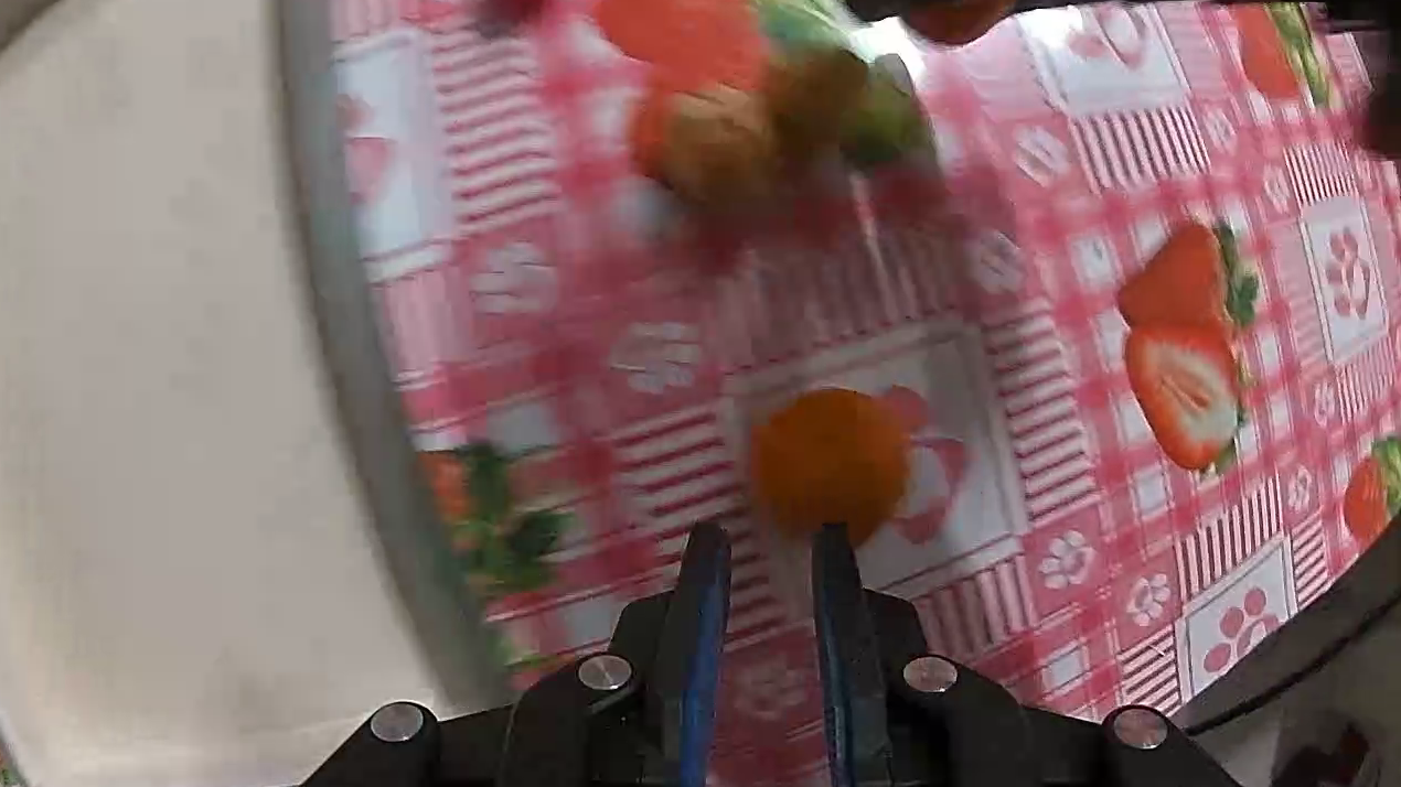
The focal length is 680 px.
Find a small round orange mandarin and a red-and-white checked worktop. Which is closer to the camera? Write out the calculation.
Small round orange mandarin: at (829, 460), depth ≈ 15.4 cm
Red-and-white checked worktop: at (1100, 230), depth ≈ 17.8 cm
Compare the depths: 15.4 < 17.8
Closer: small round orange mandarin
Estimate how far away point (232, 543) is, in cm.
12.7
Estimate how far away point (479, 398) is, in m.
0.144
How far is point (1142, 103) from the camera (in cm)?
18.3
